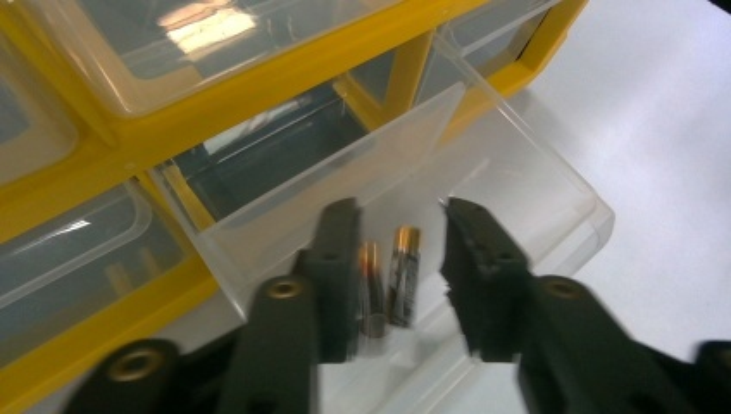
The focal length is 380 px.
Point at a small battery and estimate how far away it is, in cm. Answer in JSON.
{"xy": [404, 261], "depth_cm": 18.0}
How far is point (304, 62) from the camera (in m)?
0.119
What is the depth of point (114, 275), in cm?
17.3
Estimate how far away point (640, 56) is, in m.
0.321
